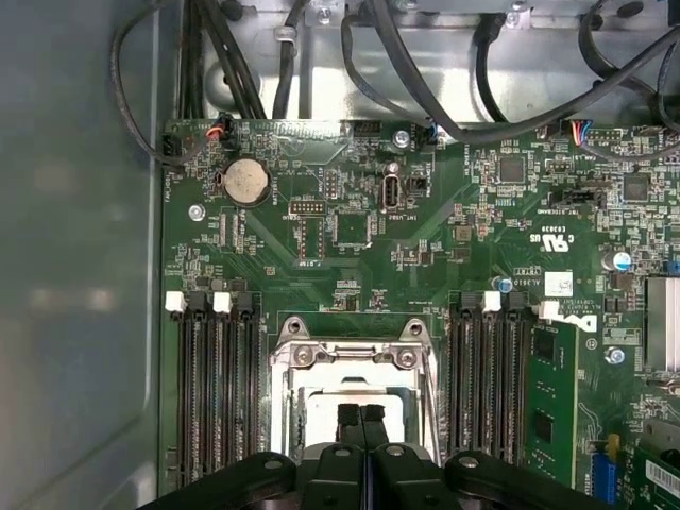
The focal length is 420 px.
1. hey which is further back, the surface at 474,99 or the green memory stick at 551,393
The surface at 474,99.
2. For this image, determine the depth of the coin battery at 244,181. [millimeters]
190 mm.
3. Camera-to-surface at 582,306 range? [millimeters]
194 mm.
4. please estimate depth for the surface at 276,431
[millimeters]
192 mm.
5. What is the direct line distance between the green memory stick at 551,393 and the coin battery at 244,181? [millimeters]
159 mm.
